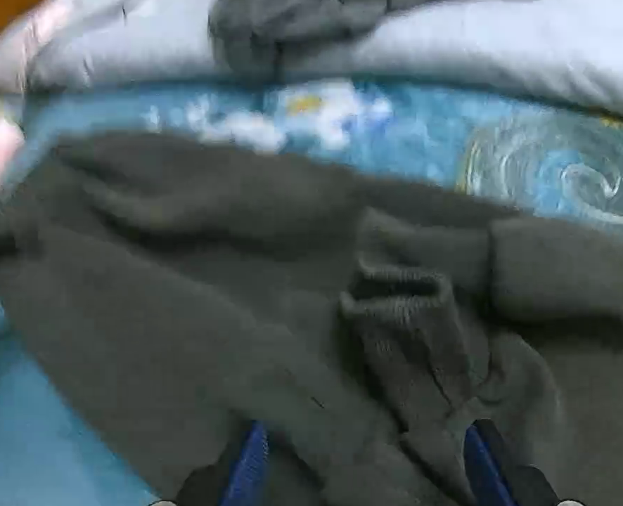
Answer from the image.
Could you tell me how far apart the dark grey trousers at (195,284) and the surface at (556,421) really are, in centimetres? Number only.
17.3
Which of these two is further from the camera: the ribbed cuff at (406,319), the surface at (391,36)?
surface at (391,36)
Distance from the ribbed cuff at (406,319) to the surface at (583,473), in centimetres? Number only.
10.0
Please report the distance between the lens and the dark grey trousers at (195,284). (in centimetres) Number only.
20.3
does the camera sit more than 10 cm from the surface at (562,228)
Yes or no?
Yes
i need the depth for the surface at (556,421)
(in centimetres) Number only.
14.2
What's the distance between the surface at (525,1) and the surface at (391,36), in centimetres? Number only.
16.7
